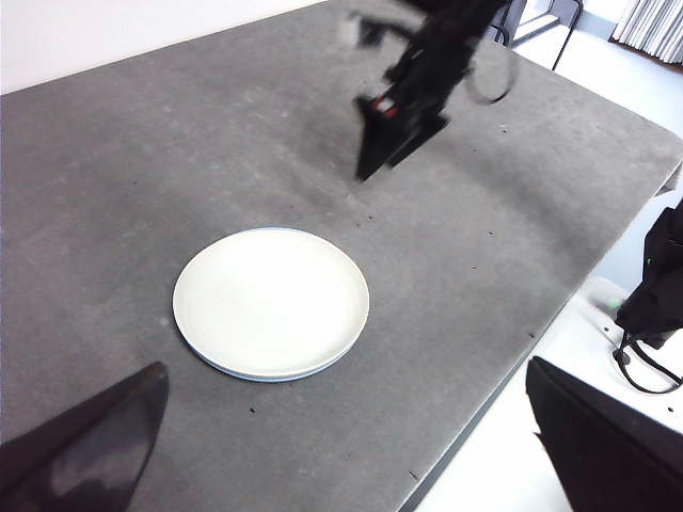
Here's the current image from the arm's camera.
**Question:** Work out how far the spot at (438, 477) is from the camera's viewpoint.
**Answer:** 17.5 in

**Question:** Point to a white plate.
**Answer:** (269, 302)

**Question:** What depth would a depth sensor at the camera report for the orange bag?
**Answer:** Not in frame

